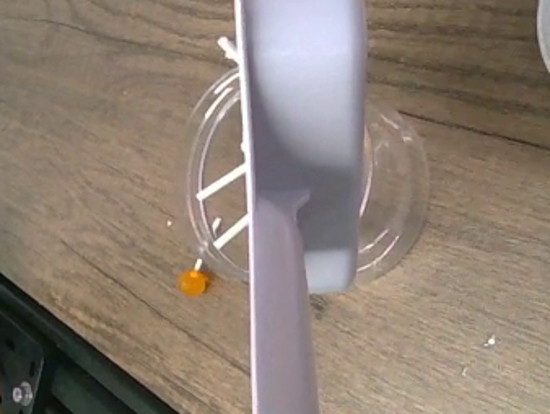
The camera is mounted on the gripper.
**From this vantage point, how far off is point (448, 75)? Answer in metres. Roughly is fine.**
0.25 m

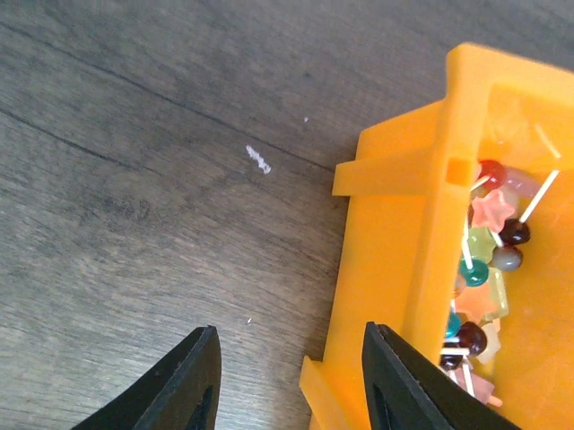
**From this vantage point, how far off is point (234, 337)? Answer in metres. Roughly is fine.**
0.16 m

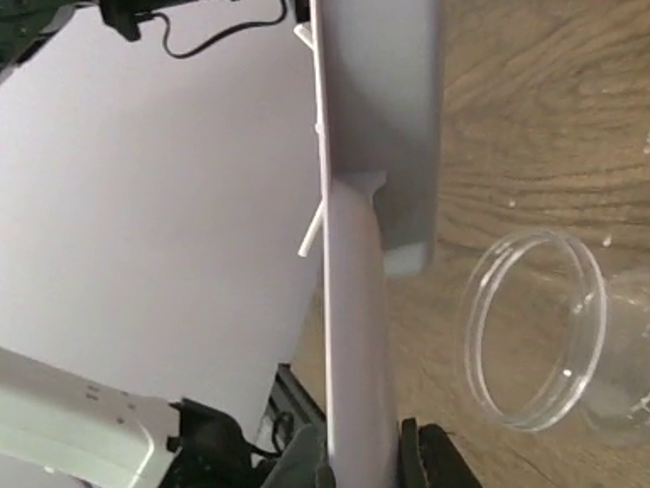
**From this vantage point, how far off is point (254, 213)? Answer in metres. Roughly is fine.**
0.82 m

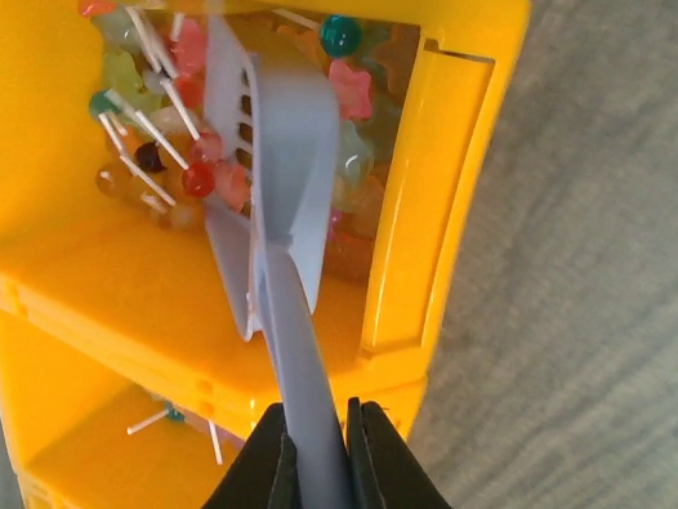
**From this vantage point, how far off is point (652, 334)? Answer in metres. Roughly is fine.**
0.17 m

